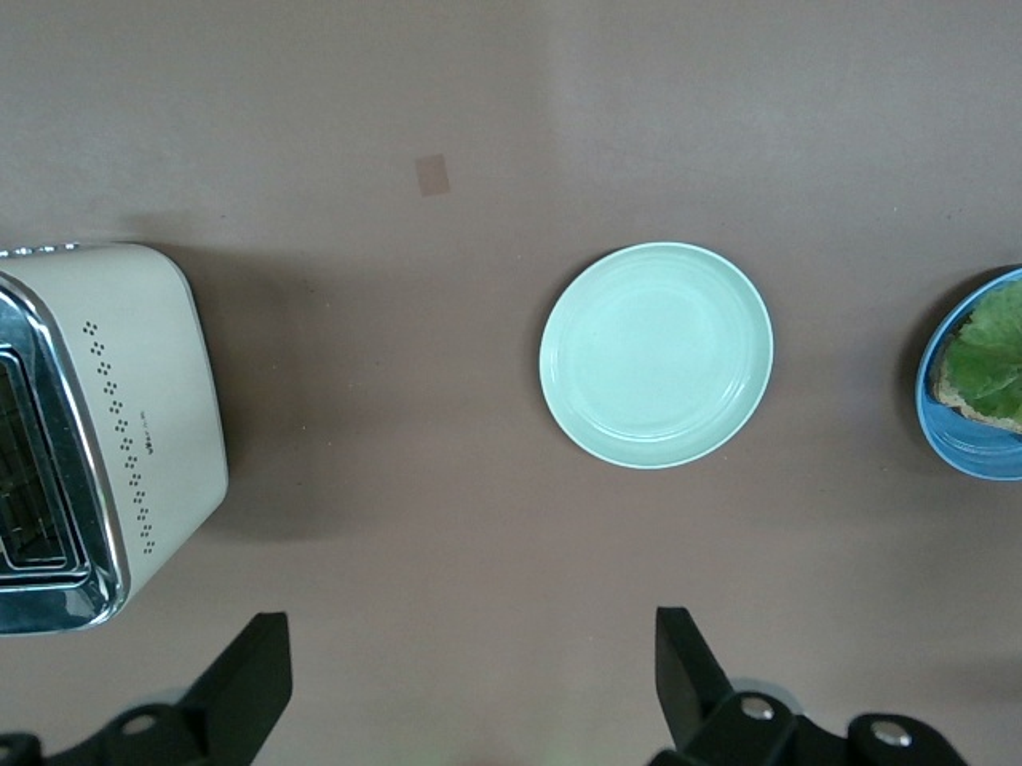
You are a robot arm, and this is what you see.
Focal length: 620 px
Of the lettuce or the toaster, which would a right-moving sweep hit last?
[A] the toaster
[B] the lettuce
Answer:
[B]
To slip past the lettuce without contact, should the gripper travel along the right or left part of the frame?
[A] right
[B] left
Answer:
[B]
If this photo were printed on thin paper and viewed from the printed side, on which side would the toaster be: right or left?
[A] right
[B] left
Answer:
[B]
